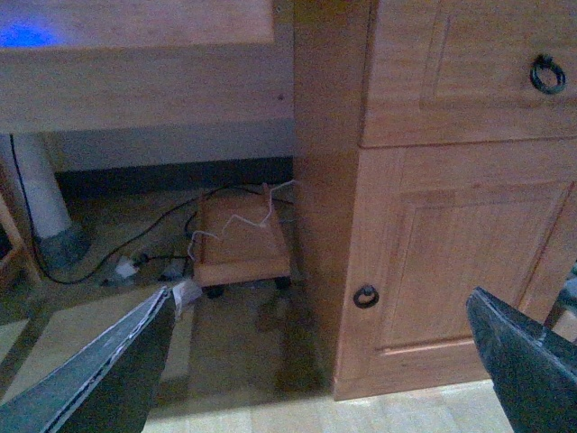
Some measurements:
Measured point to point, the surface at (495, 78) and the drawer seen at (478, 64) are 30 mm apart.
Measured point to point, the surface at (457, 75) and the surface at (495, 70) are 47 mm apart.
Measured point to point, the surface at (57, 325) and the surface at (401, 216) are 1014 mm apart.
